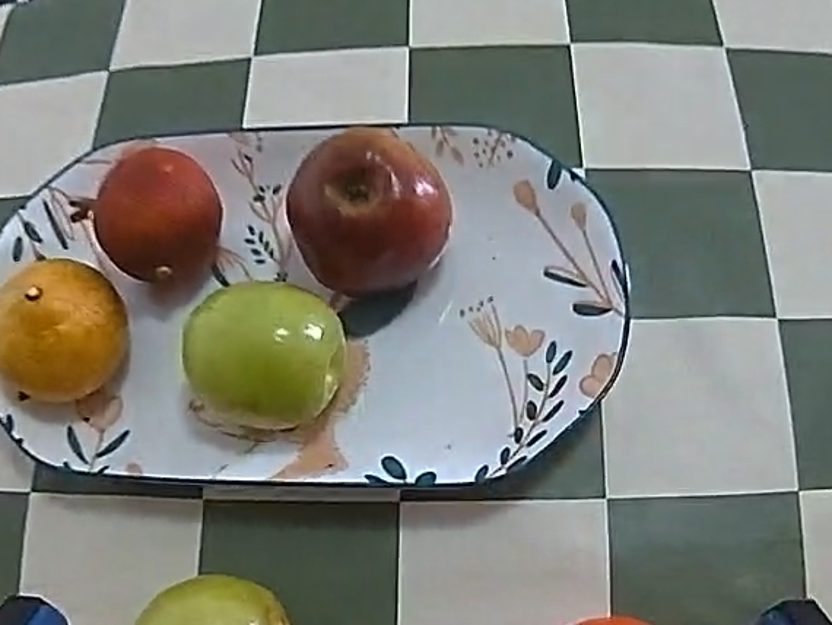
Pulling the plate @ x=561, y=303 to centre it in the picture: is the trailing edge its left or right side?

Right

Placing a thin print of this photo face down on a lightbox and looking down through the paper, which side would the plate @ x=561, y=303 appear on: left or right?

Left

